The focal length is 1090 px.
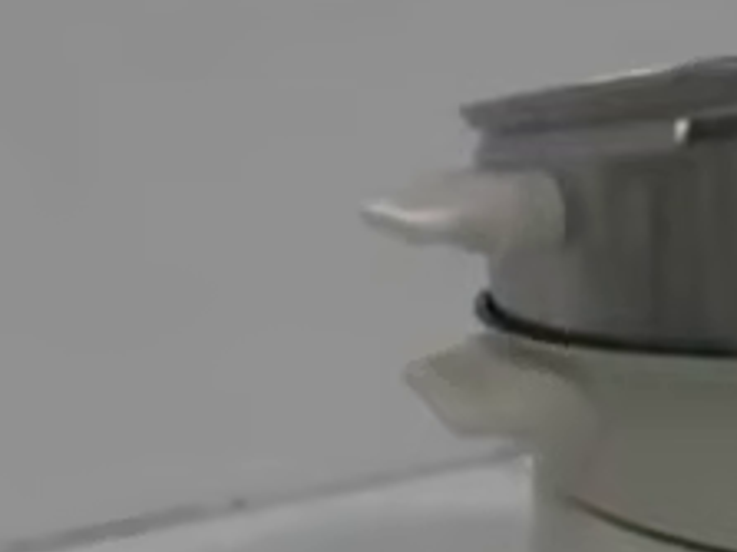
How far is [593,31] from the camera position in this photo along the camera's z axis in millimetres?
699

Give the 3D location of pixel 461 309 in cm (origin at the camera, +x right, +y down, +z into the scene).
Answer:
(5.4, 2.2, 69.8)

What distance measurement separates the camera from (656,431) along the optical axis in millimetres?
321

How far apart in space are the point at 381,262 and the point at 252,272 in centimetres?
8.0

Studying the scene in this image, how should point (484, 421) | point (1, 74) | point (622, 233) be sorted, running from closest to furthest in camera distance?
point (622, 233)
point (484, 421)
point (1, 74)

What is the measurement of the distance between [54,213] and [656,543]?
0.420 m

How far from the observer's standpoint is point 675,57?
0.714 metres

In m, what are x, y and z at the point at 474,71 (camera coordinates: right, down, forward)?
(0.059, -0.121, 0.685)

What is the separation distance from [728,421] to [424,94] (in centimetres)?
40.7

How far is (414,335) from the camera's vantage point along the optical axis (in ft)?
2.276

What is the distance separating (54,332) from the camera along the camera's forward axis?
64.0 centimetres

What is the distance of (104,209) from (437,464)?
0.264 meters

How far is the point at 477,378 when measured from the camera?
365mm

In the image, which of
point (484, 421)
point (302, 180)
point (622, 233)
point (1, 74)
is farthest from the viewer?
point (302, 180)

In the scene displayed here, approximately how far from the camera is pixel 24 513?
2.127ft

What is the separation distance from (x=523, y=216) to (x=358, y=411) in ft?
1.218

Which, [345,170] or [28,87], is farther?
[345,170]

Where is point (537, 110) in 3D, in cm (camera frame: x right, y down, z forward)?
(4.7, -4.8, 34.2)

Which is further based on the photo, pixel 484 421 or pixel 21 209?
pixel 21 209

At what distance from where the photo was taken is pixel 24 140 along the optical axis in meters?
0.624

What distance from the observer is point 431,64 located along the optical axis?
67.8 centimetres

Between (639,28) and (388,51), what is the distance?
152mm
